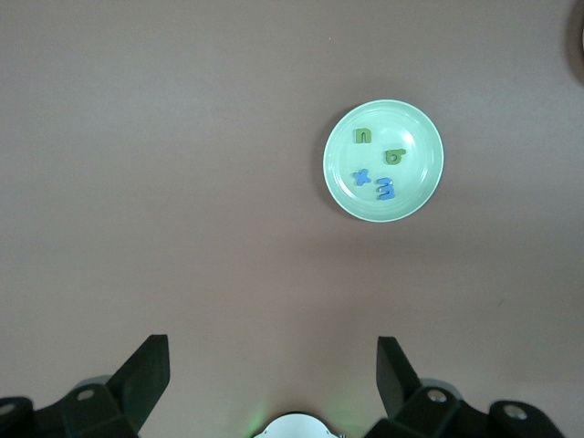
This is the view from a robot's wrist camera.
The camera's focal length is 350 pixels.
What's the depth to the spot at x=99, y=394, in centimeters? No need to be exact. 10 centimeters
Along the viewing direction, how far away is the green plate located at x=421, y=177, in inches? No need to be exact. 24 inches
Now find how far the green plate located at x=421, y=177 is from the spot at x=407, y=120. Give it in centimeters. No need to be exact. 10 centimeters
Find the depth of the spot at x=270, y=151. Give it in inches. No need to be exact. 24 inches
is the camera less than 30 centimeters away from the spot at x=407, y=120 no
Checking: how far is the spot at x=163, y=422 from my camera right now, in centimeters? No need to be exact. 72 centimeters
